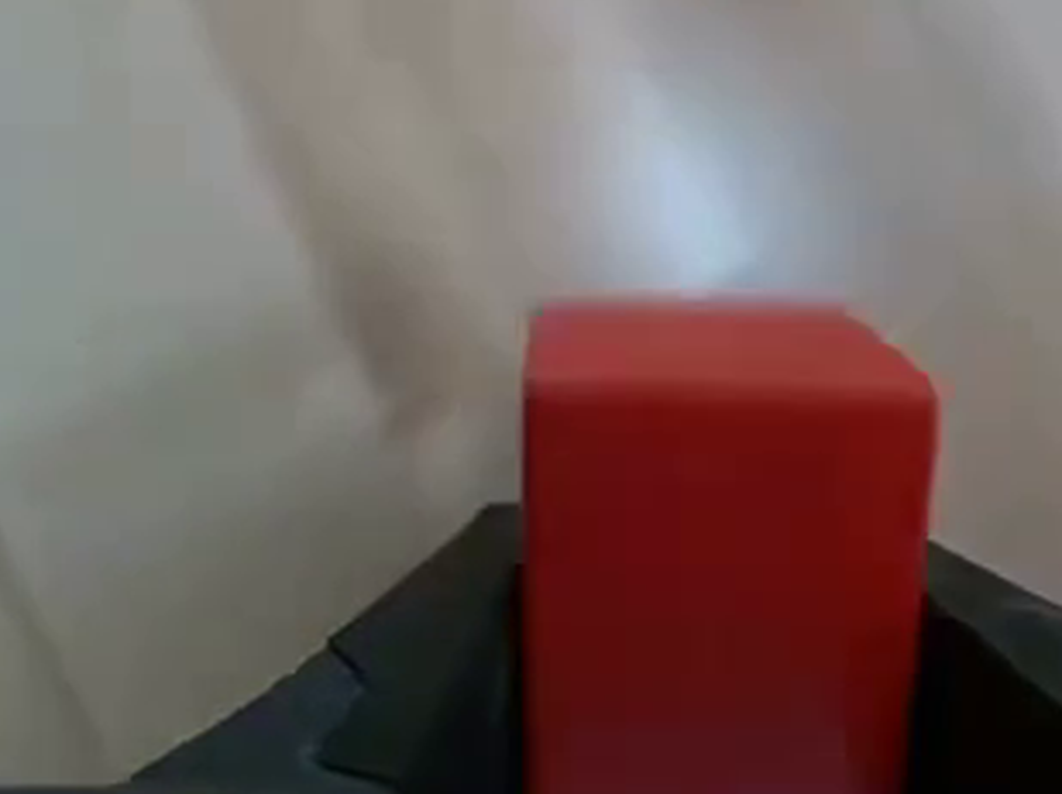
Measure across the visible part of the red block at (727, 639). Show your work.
Real span ≈ 2.9 cm
Edge pixels: (524, 639), (915, 639)
Apparent span = 915 - 524 = 391 px
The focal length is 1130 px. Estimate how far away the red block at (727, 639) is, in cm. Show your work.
Depth = focal length · real span / apparent span = 1130 · 2.9 / 391 = 8.4 cm
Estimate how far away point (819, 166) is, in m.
0.13
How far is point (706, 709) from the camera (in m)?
0.08
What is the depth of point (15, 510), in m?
0.12
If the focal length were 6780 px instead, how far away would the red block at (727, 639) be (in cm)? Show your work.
Depth = focal length · real span / apparent span = 6780 · 2.9 / 391 = 50.3 cm
